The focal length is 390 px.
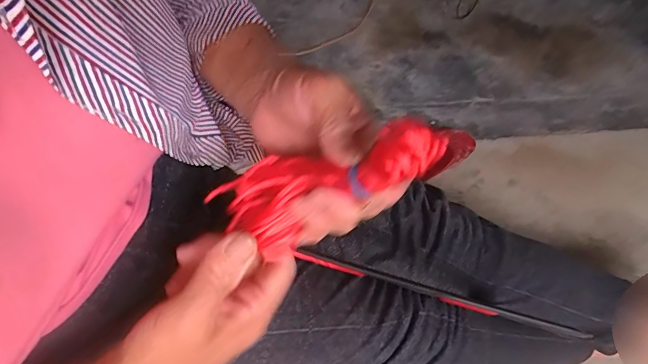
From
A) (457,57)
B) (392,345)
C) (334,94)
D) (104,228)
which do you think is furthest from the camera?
(457,57)

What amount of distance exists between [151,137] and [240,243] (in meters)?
0.114

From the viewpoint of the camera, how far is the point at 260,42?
12.18 inches

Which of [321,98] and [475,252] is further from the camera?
[475,252]

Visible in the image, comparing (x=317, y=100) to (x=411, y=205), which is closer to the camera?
(x=317, y=100)

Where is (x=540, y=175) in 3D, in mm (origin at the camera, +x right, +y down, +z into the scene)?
(477, -15, 858)

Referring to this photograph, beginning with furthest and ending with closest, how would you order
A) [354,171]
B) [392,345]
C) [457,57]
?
[457,57]
[392,345]
[354,171]

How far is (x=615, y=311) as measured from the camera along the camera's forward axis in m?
0.512

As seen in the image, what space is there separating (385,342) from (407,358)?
41mm

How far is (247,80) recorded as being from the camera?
301 millimetres

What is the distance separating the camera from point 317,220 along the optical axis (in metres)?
0.245

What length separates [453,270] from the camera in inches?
18.43

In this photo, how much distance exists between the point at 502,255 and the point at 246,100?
393mm

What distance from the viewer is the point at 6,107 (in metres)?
0.209

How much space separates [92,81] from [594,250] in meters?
0.896

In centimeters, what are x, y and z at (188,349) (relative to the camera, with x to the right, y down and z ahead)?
(-7.6, 9.4, 22.1)

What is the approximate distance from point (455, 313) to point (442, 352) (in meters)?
0.050

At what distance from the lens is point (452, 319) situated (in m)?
0.479

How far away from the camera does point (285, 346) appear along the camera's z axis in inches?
14.05

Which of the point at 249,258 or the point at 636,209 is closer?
the point at 249,258

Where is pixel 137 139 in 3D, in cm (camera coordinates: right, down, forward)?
(-12.7, -2.9, 27.0)

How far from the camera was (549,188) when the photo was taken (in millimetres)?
851

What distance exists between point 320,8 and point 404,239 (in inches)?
43.13
